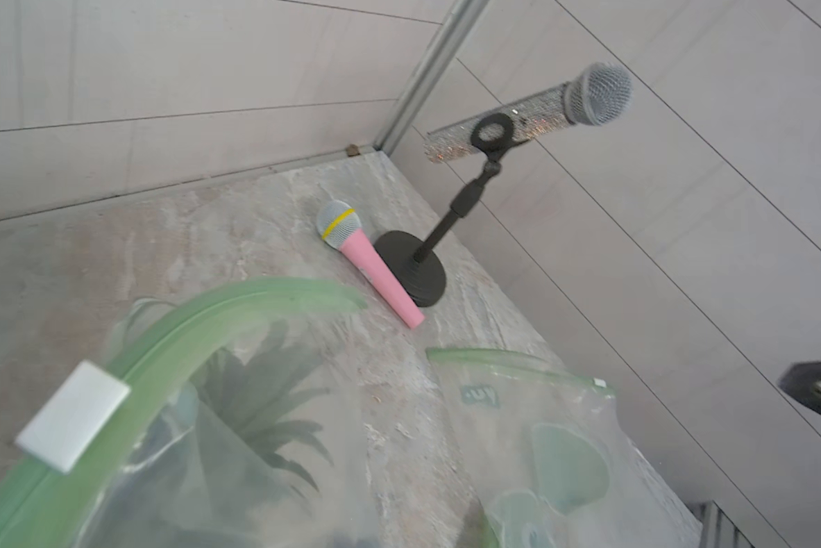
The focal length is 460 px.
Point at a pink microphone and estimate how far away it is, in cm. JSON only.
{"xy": [339, 222], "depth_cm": 55.6}
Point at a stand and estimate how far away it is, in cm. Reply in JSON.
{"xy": [408, 257], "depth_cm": 62.2}
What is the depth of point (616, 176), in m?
0.634
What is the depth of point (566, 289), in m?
0.721
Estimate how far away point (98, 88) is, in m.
0.389
